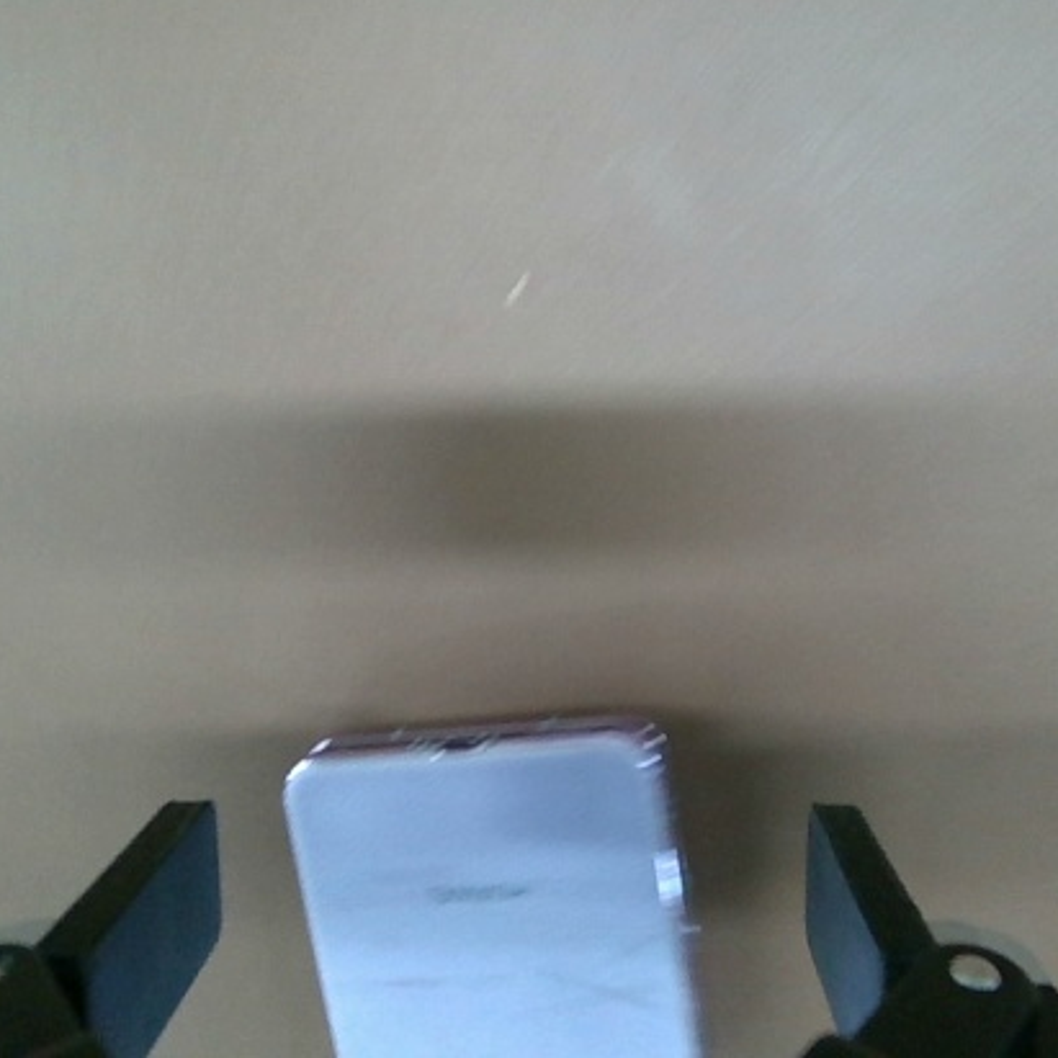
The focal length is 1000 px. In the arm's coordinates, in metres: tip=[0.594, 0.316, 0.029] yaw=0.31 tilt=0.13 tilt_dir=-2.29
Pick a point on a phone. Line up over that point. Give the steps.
Phone: pixel (495, 907)
Going straight down, the gripper lands at: (521, 806)
Error right in the image ≈ -0.005 m
Error up in the image ≈ -0.019 m
Image right, in the arm's axes = (cos(yaw), sin(yaw)) = (cos(0.31), sin(0.31)) = (0.952, 0.305)
Image up, in the arm's axes = (-sin(yaw), cos(yaw)) = (-0.305, 0.952)
Move = error right × image right + error up × image up = -0.005 × (0.952, 0.305) + (-0.019) × (-0.305, 0.952) = (0.001, -0.020) m
New position = tip + move = (0.594, 0.316) + (0.001, -0.020) = (0.595, 0.296) m
Distance to move = √(0.001² + (-0.020)²) = 0.02002 m
Lined up already (within 0.02 m)? 0.02002 ≥ 0.02, so no
